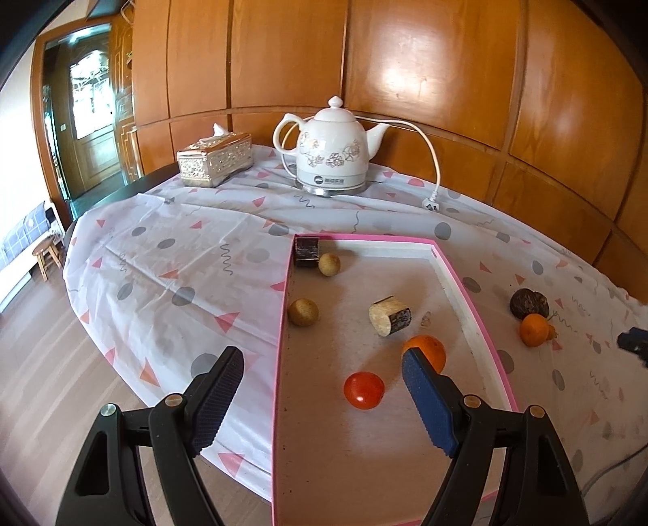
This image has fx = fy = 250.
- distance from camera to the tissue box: 465 mm
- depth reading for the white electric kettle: 408 mm
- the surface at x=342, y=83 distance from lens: 440 mm
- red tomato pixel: x=363, y=390
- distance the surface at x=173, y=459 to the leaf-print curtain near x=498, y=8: leaf-print curtain not visible
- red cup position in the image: not visible
